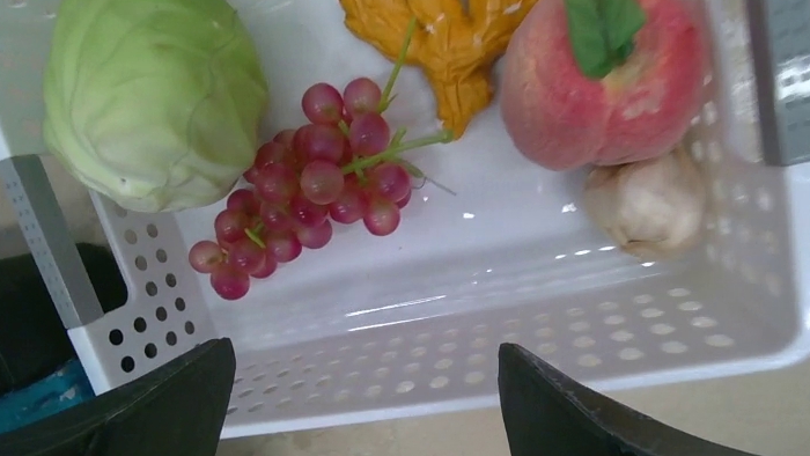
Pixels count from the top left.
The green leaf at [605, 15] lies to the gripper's right.
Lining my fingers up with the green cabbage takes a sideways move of 0.075 m left.
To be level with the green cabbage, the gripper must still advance 0.085 m.
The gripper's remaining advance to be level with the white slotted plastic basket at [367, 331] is 0.082 m.
